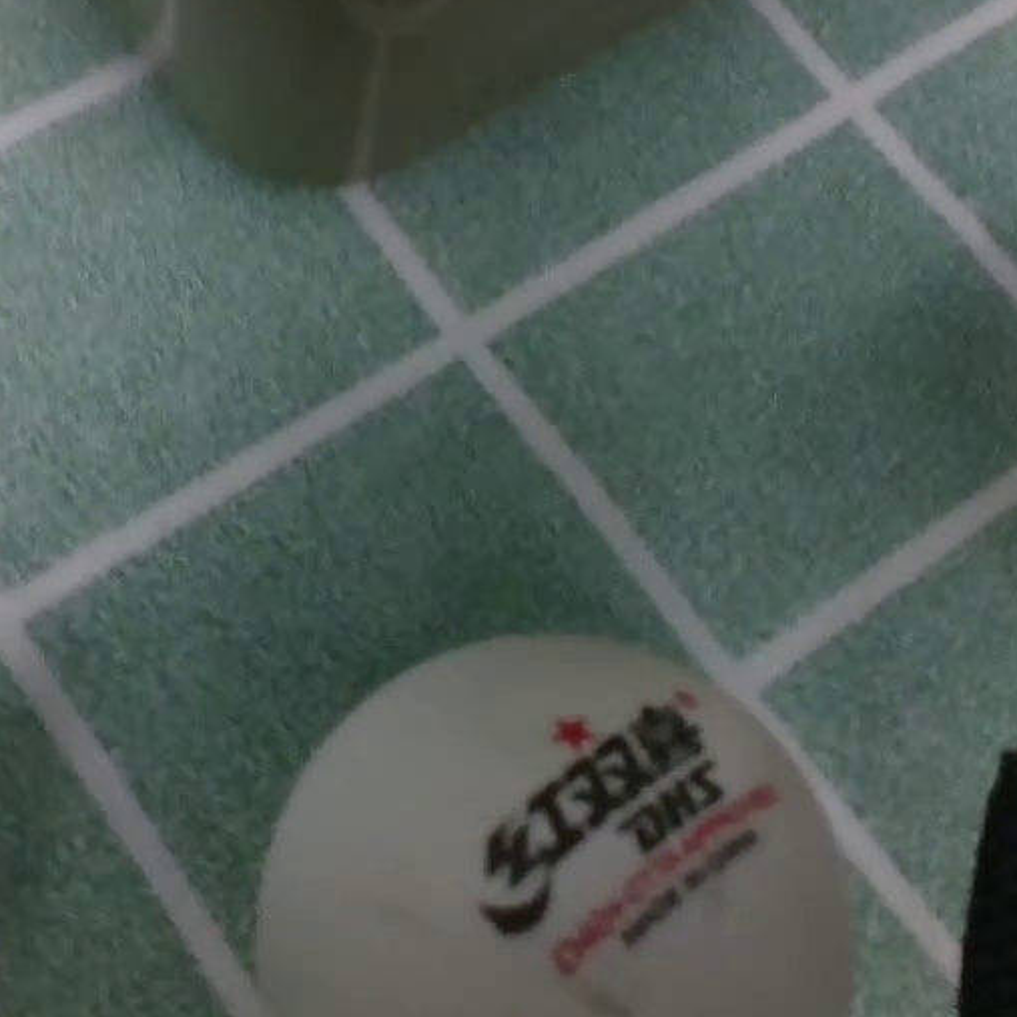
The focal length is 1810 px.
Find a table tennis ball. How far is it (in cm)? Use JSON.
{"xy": [552, 943], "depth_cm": 10.4}
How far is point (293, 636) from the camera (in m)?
0.15
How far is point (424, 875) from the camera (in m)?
0.11
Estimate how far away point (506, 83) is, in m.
0.16
